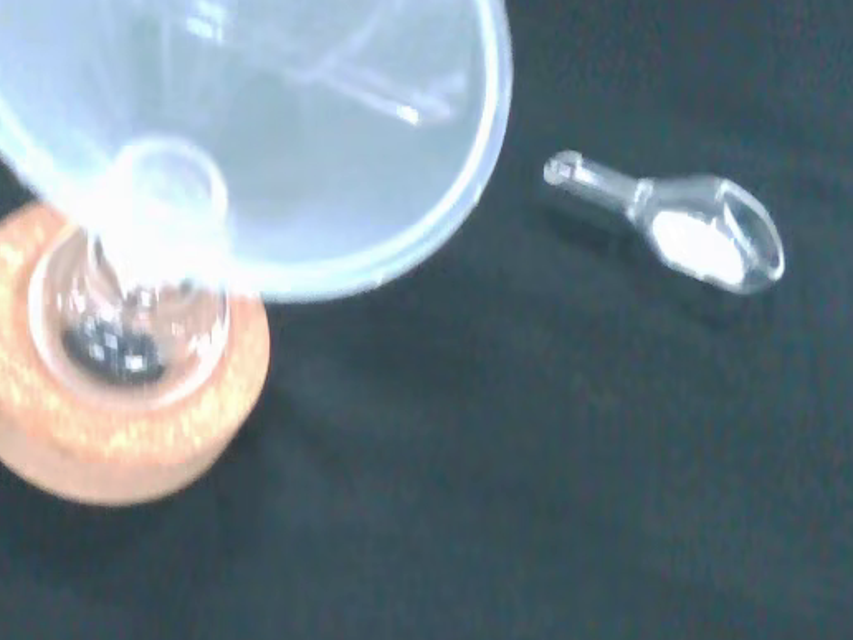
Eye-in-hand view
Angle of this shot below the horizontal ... 50 deg
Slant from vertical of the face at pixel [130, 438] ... 87 deg
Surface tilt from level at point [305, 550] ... 0 deg
